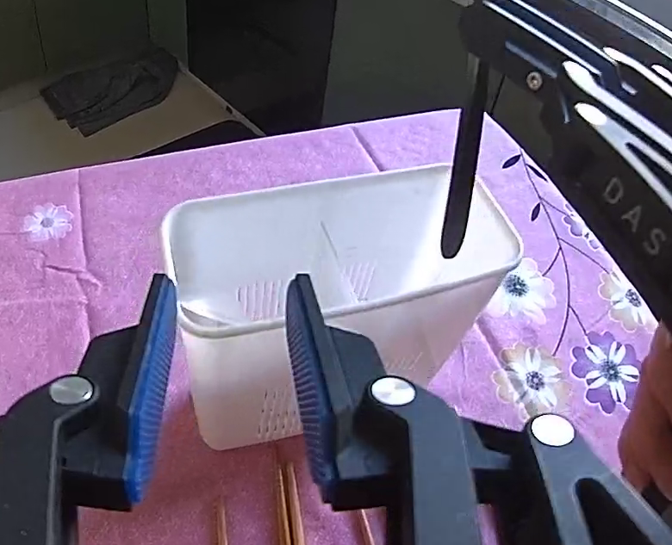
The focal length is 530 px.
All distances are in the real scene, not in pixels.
the point at 638,366 to the point at 99,146 straight line ... 59.7 inches.
nearer the camera, the point at 638,366 or the point at 19,46 ... The point at 638,366.
the point at 99,146 distance to camera ... 57.4 inches.
the point at 589,283 camera distance ... 16.9 inches.
measured depth of the point at 331,357 ... 3.9 inches.
